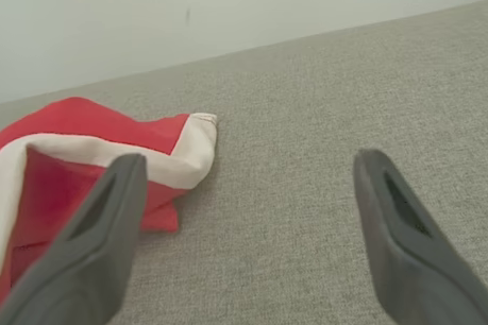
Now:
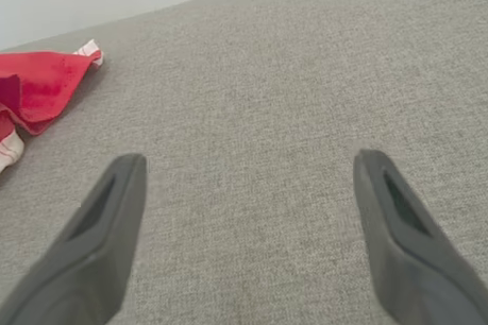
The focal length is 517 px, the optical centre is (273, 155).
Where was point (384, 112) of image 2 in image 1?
[418, 174]
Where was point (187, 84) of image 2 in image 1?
[232, 138]
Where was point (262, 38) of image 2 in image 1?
[301, 97]
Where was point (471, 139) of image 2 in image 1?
out of view
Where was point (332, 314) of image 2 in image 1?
out of view
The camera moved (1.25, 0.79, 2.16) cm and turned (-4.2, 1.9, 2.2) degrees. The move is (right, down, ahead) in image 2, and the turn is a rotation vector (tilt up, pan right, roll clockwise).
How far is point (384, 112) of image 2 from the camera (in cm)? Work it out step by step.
In image 1: (418, 174)
Lens distortion: small
Corrected for the turn = (418, 174) rotated by (4.2, -1.9, -2.2) degrees = (400, 131)
Shift in y = 131 - 112 = 19 px
Pixels from centre = 131 - 155 = -24 px
Depth = (focal length × move down - pixels from centre × move ahead) / shift = (517 × 0.79 - (-24) × 2.16) / 19 = (408.43 - (-51.84)) / 19 = 460.27 / 19 = 24.2 cm
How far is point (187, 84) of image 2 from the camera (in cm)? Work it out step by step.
In image 1: (232, 138)
Lens distortion: small
Corrected for the turn = (232, 138) rotated by (4.2, -1.9, -2.2) degrees = (213, 102)
Shift in x = 213 - 187 = 26 px
Pixels from centre = 213 - 273 = -60 px
Depth = (focal length × move right - pixels from centre × move ahead) / shift = (517 × 1.25 - (-60) × 2.16) / 26 = (646.25 - (-129.6)) / 26 = 775.85 / 26 = 29.8 cm
